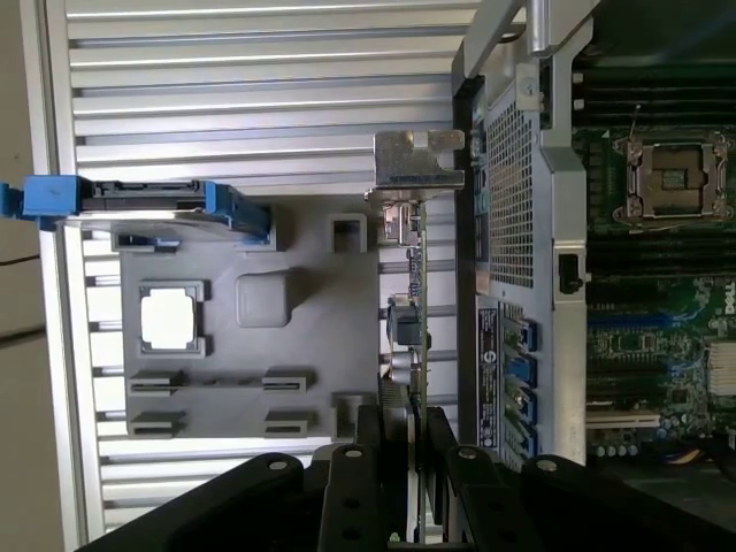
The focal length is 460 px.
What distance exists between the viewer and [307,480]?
10.8 centimetres

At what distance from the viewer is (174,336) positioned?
36.8 centimetres

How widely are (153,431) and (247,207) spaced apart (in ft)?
0.698

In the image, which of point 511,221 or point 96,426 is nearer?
point 511,221

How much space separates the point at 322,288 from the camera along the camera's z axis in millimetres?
384

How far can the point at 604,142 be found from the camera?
0.365m

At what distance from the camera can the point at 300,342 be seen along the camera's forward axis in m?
0.386

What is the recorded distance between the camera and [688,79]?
1.191 feet

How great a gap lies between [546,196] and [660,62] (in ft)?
0.780

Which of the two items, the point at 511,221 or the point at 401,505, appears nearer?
the point at 401,505

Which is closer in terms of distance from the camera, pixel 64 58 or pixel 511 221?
pixel 511 221

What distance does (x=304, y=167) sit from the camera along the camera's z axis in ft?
1.258

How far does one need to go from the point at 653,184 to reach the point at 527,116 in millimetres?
188

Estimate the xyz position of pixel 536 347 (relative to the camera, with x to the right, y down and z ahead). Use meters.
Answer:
(0.090, 0.036, 0.244)

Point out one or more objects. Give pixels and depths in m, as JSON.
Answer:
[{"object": "caddy", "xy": [23, 198], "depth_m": 0.225}]

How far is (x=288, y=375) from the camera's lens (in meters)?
0.369

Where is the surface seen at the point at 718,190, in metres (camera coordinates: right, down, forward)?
(0.286, -0.074, 0.367)

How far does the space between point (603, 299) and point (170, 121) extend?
15.35 inches
